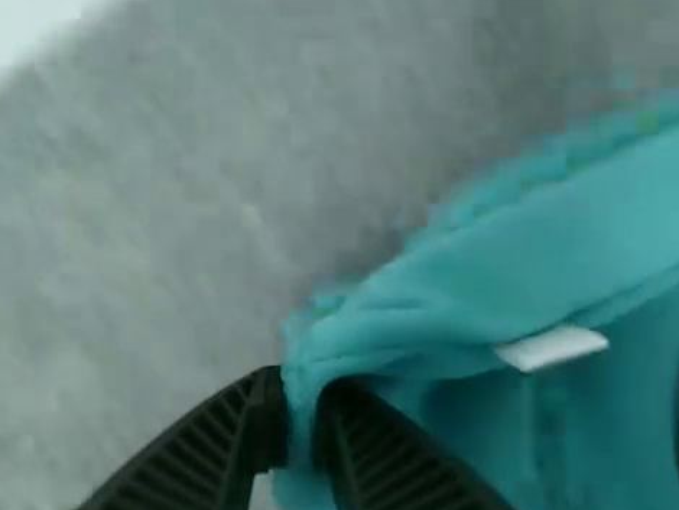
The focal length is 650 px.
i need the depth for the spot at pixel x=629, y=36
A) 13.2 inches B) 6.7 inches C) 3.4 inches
B
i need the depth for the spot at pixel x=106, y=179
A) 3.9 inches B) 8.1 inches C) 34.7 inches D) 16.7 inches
B
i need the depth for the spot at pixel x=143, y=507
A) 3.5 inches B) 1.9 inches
A
